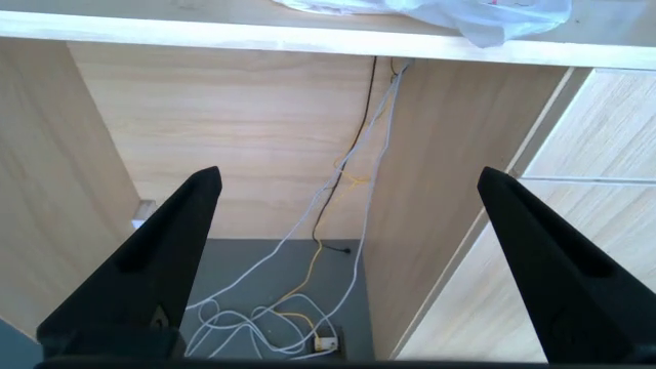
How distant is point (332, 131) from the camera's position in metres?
0.918

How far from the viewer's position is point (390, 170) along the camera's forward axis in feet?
2.890

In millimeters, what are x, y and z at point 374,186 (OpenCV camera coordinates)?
(140, -23, 1054)

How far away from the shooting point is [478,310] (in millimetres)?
620

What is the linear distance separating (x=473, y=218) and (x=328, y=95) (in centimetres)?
50.9

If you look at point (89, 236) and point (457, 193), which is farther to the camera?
point (89, 236)

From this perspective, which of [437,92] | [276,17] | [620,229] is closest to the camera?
[276,17]

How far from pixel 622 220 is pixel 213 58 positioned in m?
0.792

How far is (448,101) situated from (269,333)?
33.21 inches

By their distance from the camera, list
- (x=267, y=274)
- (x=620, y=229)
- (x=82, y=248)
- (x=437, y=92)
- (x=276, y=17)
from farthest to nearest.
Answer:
(x=267, y=274), (x=82, y=248), (x=437, y=92), (x=620, y=229), (x=276, y=17)

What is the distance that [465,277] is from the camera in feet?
1.734

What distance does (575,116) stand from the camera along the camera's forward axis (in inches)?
12.31

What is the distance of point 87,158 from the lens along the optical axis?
0.823 meters

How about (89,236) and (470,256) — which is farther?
(89,236)

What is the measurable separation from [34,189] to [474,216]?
0.809 m

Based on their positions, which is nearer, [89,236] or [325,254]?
[89,236]

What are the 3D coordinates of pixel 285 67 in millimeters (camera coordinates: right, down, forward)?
(-101, -293, 788)

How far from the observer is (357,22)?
258mm

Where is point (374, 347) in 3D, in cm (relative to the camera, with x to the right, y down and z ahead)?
(13.5, 45.8, 102.0)

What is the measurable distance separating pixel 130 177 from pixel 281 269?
54.7 cm

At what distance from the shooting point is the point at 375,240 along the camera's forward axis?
3.368ft

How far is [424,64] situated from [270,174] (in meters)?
0.553

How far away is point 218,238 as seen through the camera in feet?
4.048
